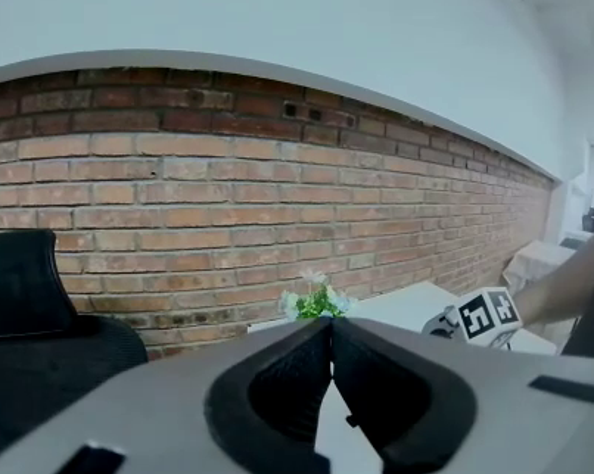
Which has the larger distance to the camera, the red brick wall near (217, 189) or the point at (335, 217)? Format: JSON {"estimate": "point at (335, 217)"}
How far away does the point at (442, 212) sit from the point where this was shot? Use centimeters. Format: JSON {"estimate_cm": 87.4}
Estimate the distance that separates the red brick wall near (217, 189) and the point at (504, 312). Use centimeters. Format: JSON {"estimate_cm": 62.9}
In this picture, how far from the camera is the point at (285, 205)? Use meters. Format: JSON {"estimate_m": 0.625}
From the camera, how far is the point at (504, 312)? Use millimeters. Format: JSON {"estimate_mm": 224}
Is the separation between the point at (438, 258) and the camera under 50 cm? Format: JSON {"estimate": false}
